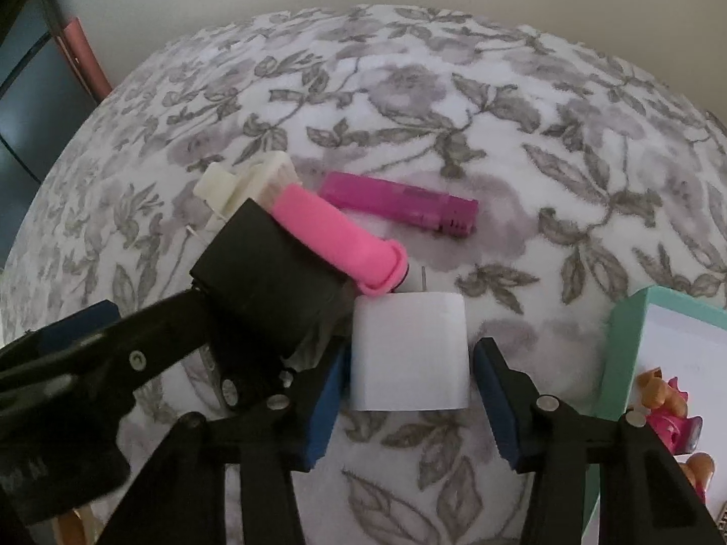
Were the two exactly the same model, which would appear bigger in this gripper's view, the white plastic cube-shaped plug adapter or the magenta translucent lighter?
Options: the white plastic cube-shaped plug adapter | the magenta translucent lighter
Answer: the white plastic cube-shaped plug adapter
If the camera focused exactly on the white plastic cube-shaped plug adapter, would the magenta translucent lighter be blurred because it lies in front of the focus or behind the focus?
Options: behind the focus | in front of the focus
Answer: behind the focus
